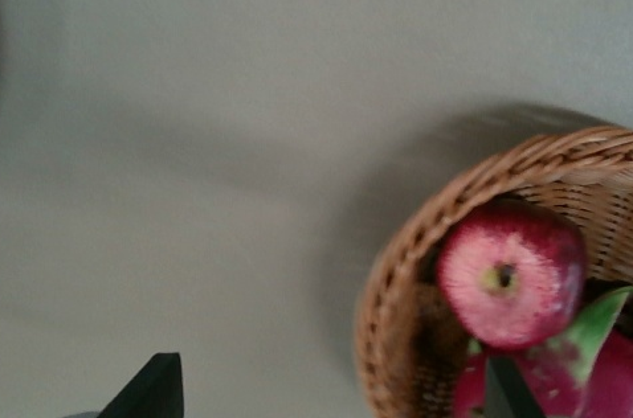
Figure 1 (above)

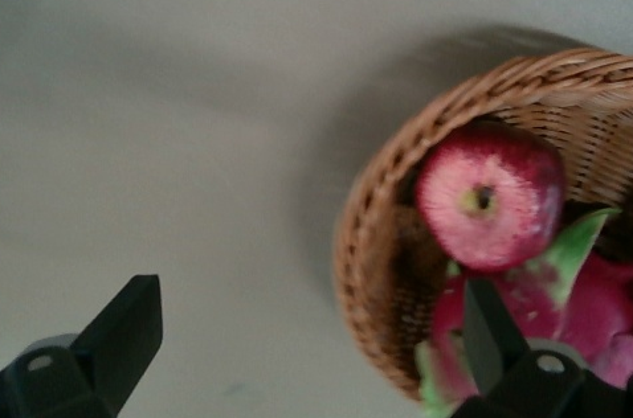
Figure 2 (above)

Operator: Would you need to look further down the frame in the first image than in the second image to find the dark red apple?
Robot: yes
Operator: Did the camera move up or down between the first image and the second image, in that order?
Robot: down
